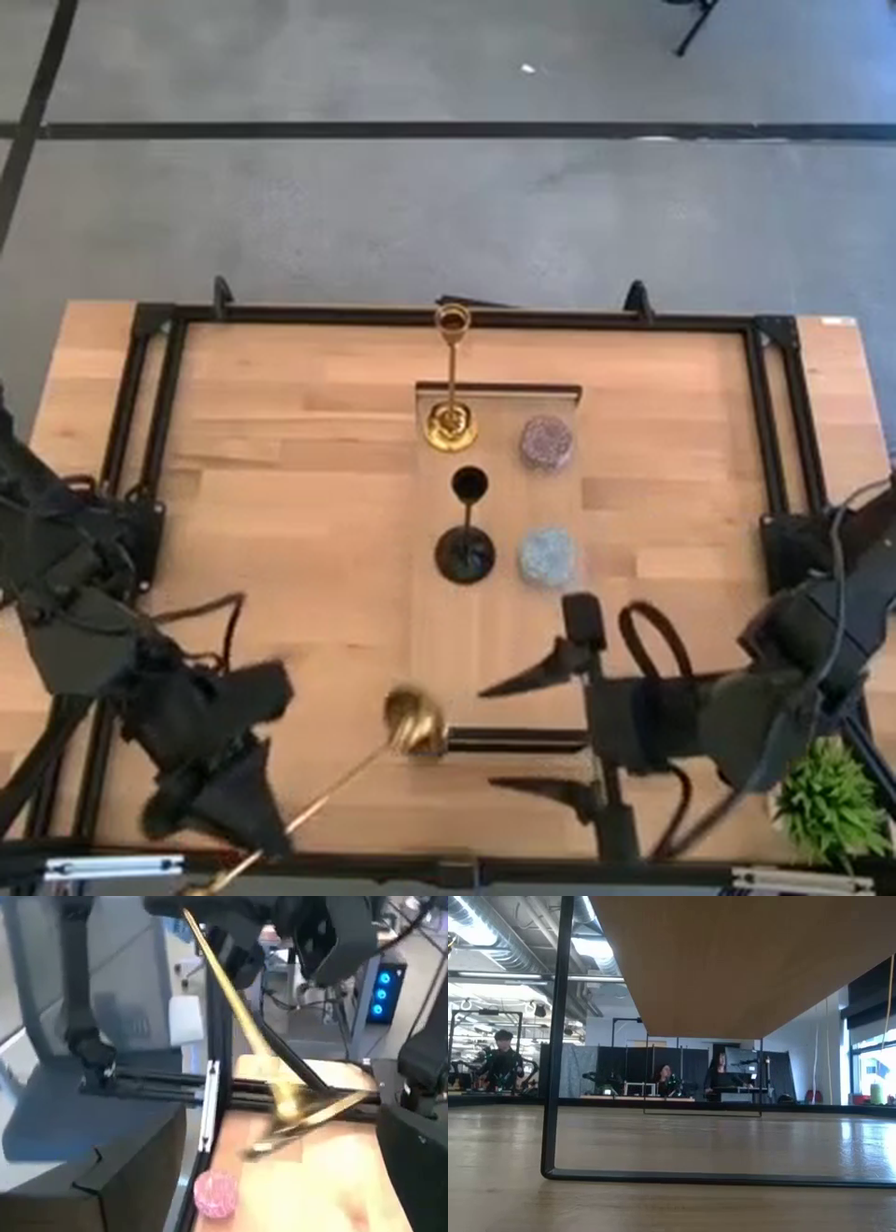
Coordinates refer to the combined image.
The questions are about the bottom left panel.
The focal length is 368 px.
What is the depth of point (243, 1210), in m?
0.52
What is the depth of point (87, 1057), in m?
0.65
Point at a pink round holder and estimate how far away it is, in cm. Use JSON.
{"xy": [216, 1192], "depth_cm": 49.9}
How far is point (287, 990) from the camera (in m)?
2.85
